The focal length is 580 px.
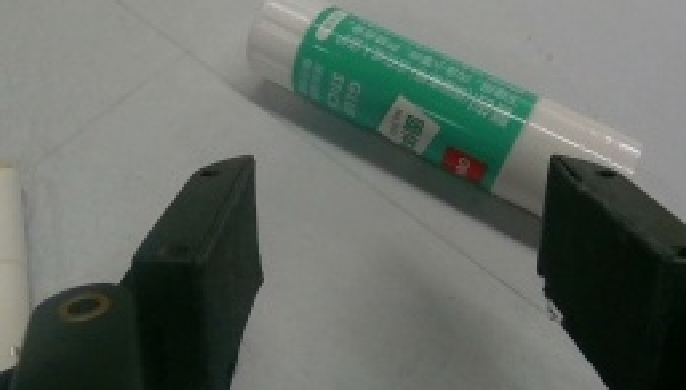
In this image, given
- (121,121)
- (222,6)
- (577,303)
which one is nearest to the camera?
(577,303)

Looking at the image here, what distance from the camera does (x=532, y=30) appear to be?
17.8cm

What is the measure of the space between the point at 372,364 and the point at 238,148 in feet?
0.214

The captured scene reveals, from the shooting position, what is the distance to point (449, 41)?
6.88 inches

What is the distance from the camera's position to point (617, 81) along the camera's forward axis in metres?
0.170

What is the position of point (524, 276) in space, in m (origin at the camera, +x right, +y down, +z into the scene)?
(0.043, 0.019, 0.139)

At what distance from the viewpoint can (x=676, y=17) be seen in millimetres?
184

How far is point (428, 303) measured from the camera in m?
0.135

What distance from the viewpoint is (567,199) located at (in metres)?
0.091

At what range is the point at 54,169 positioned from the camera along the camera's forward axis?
0.487 feet

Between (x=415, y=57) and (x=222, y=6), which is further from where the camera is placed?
(x=222, y=6)

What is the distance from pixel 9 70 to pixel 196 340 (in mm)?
132

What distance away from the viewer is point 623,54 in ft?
0.573

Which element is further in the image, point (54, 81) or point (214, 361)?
point (54, 81)

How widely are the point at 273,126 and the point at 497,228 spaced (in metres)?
0.065

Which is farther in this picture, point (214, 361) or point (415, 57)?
point (415, 57)

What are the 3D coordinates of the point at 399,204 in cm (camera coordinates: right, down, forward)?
(1.4, 0.2, 14.7)

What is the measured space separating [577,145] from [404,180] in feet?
0.142

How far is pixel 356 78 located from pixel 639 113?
0.281 feet

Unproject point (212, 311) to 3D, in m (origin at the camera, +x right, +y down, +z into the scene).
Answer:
(-0.016, 0.014, 0.072)

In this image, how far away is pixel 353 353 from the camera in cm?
12.9

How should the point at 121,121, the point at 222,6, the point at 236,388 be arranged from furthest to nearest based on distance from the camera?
the point at 222,6, the point at 121,121, the point at 236,388

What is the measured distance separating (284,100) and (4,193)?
0.073 metres
